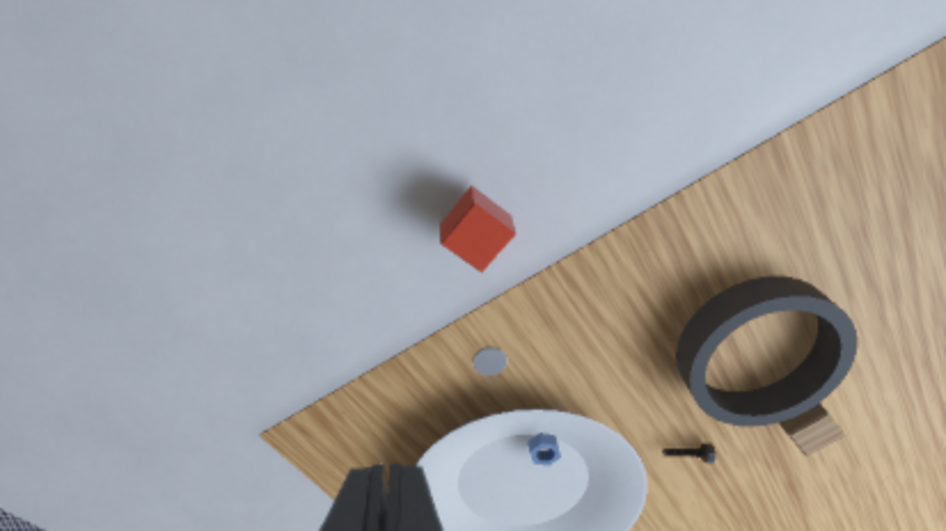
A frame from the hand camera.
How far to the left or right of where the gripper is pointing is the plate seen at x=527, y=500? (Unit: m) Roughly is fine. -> right 0.08 m
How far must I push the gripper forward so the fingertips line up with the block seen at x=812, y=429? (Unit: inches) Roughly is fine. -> 7 in
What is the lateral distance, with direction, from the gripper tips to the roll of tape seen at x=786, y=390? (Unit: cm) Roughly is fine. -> right 23 cm
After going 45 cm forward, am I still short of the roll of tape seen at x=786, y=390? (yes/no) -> no
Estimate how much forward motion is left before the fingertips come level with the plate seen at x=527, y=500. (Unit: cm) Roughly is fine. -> 21 cm
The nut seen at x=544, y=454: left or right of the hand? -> right
